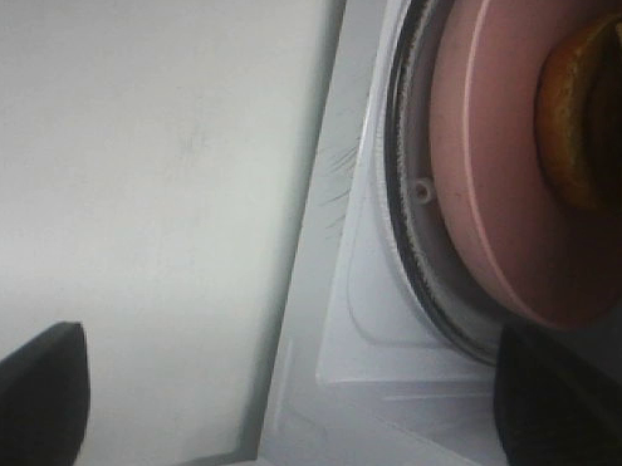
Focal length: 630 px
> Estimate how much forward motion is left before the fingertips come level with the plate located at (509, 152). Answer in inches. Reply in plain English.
Something like 8.0 in.
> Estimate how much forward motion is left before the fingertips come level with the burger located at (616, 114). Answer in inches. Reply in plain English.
Something like 7.9 in.
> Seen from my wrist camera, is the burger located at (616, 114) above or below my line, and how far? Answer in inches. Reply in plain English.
Go 0.1 in up.
